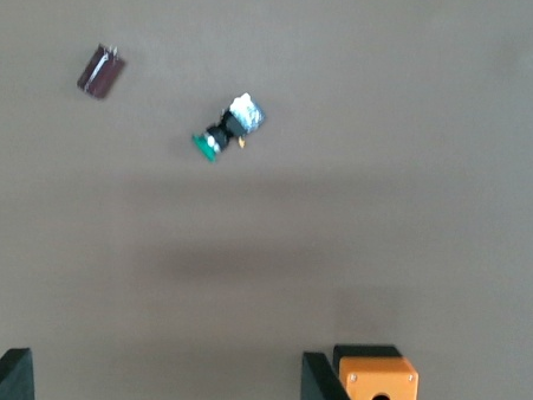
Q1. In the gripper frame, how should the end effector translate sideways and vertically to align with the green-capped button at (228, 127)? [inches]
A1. Right 1.7 in; up 3.7 in.

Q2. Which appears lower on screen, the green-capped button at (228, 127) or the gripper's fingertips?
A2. The gripper's fingertips.

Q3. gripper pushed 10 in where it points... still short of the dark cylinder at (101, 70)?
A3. Yes.

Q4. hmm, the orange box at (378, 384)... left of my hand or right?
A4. Right.

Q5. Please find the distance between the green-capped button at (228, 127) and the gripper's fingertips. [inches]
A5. Around 14.0 in.

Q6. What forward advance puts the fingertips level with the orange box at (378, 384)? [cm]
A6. Around 31.6 cm.

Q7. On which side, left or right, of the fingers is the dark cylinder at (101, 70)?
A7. Left.

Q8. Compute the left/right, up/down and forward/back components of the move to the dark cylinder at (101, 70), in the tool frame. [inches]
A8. Left 3.7 in; up 6.0 in; forward 13.6 in.

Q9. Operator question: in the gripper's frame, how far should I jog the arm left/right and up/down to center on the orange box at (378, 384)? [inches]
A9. Right 8.2 in; down 7.4 in.

